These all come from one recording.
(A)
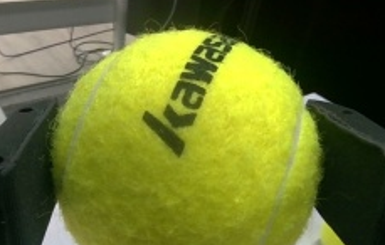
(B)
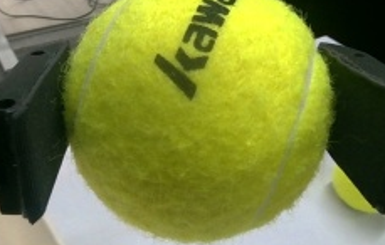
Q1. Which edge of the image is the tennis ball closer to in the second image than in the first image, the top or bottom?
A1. top

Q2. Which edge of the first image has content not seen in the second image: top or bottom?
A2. top

